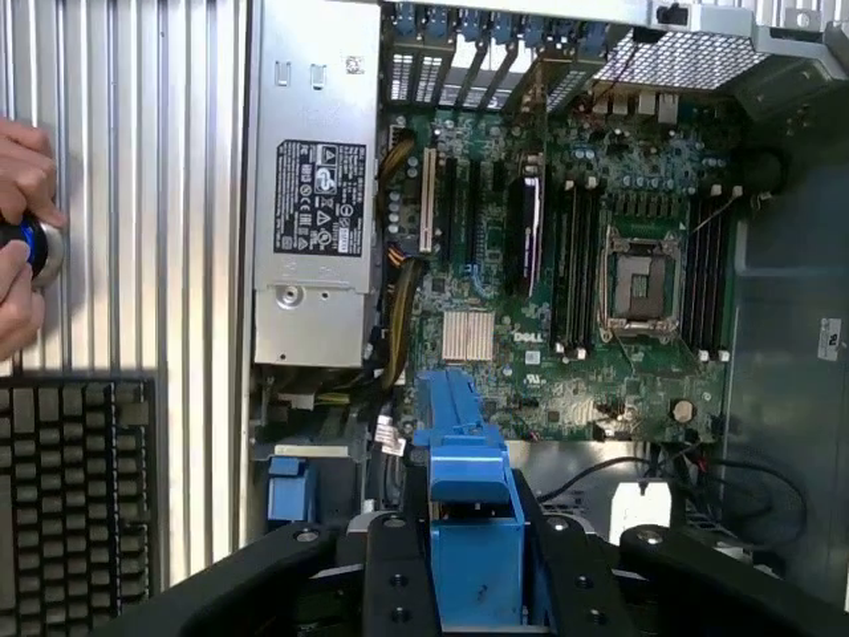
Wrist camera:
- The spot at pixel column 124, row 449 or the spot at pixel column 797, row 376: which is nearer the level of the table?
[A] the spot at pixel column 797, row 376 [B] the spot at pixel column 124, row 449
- [B] the spot at pixel column 124, row 449
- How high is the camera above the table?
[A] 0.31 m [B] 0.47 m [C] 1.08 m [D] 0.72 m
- [B] 0.47 m
